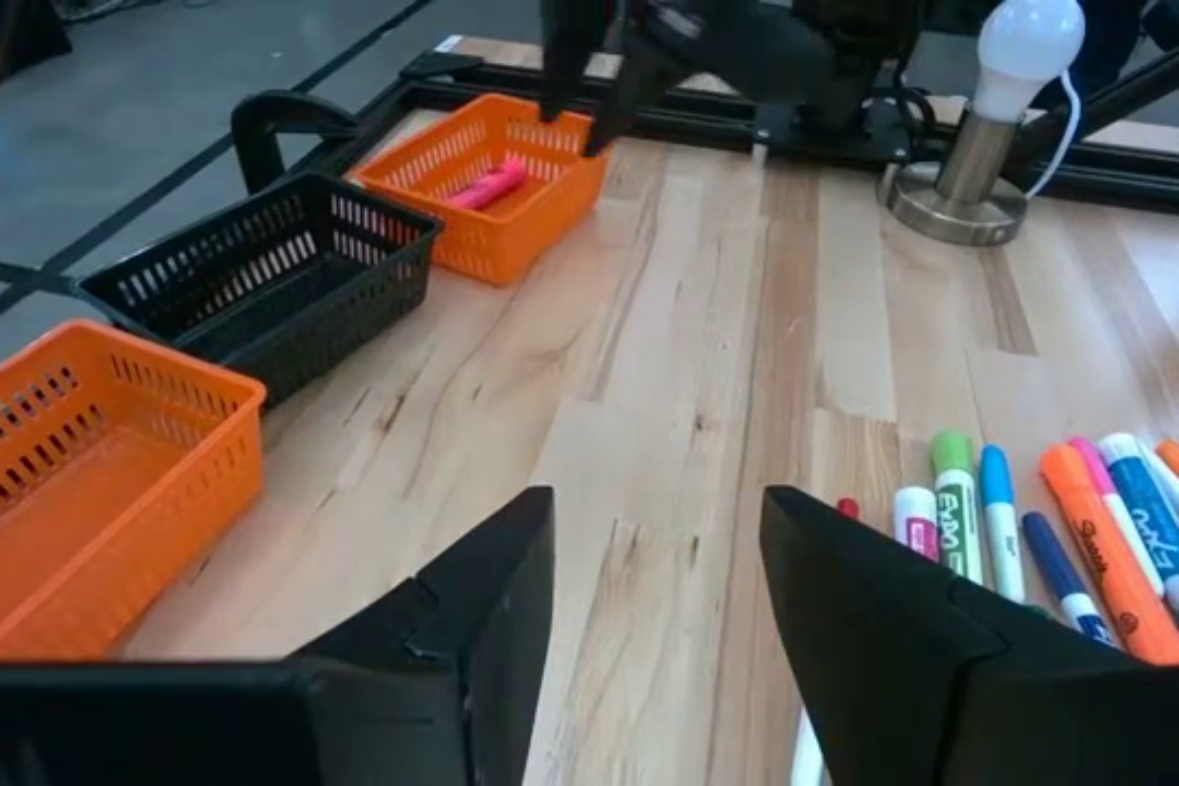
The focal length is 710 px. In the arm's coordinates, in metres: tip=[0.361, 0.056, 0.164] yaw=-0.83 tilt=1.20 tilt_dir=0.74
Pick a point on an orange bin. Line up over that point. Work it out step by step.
Orange bin: pixel (531, 208)
Going straight down, the gripper lands: below the image
Gap right in the image ~ -0.053 m
Gap up in the image ~ 0.330 m
Image right, in the arm's axes = (cos(yaw), sin(yaw)) = (cos(-0.83), sin(-0.83)) = (0.675, -0.738)
Image up, in the arm's axes = (-sin(yaw), cos(yaw)) = (0.738, 0.675)
Move = gap right * image right + gap up * image up = -0.053 * (0.675, -0.738) + 0.330 * (0.738, 0.675) = (0.208, 0.262) m
Goal = tip + move = (0.361, 0.056) + (0.208, 0.262) = (0.569, 0.318) m
Length of the move = sqrt(0.208**2 + 0.262**2) = 0.335 m
Lined up before moving (within 0.02 m)? 0.335 >= 0.02, so no
